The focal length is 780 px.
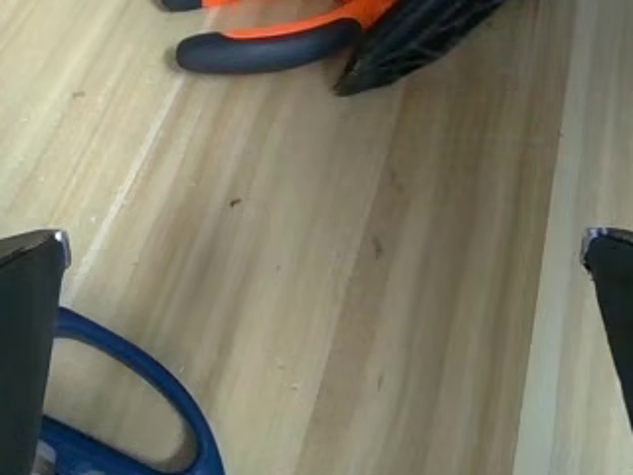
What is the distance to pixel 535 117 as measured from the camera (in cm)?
28.8

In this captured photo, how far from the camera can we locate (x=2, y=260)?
0.083 metres

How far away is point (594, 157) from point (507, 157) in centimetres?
3.1

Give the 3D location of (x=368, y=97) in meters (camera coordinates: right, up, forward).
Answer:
(0.019, 0.051, 0.286)

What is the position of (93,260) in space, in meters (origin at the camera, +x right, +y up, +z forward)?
(-0.071, -0.007, 0.247)

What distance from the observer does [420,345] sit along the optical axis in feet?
0.797

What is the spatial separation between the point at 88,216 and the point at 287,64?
8.9 cm

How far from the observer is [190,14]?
0.299 metres

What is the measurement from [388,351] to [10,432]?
0.170 metres

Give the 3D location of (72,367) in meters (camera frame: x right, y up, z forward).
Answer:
(-0.073, -0.039, 0.231)

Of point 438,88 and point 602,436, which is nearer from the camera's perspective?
point 602,436

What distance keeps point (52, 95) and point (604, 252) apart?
222 millimetres

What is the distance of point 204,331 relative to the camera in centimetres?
24.0

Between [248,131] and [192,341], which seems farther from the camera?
[248,131]

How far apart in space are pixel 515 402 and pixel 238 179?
11.3 cm

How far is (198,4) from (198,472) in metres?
0.176

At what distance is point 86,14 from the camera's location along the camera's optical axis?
0.295 m

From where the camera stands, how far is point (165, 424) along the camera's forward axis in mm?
226

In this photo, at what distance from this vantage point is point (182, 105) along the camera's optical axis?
279 millimetres

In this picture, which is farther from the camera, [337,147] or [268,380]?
[337,147]

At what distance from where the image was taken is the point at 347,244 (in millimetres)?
257
